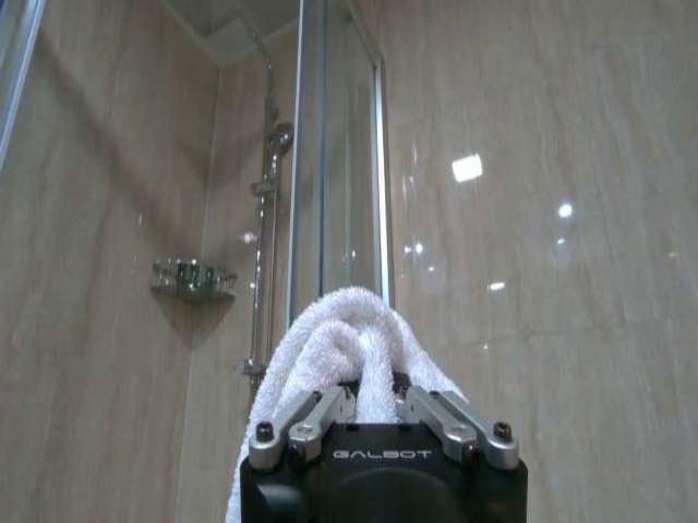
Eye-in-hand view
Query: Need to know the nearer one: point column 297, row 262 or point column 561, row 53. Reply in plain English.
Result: Looks like point column 297, row 262.
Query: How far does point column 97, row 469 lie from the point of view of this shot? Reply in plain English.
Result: Looks like 110.5 cm.
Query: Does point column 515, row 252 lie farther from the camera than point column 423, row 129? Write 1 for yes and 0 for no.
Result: 0
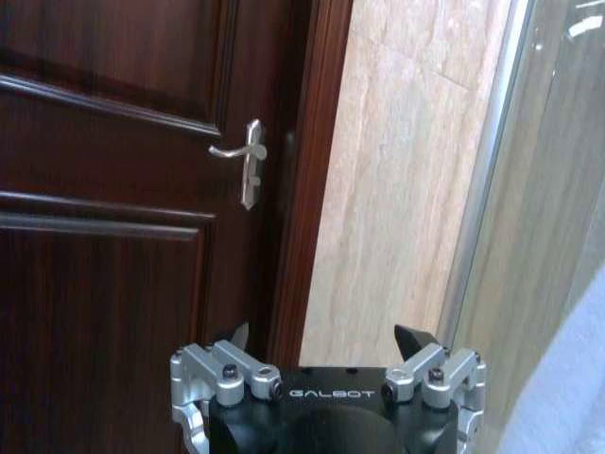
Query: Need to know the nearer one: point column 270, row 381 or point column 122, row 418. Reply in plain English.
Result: Looks like point column 270, row 381.
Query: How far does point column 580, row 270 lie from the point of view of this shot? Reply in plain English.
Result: Looks like 69.4 cm.
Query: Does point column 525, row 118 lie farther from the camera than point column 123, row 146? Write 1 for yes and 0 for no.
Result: 1
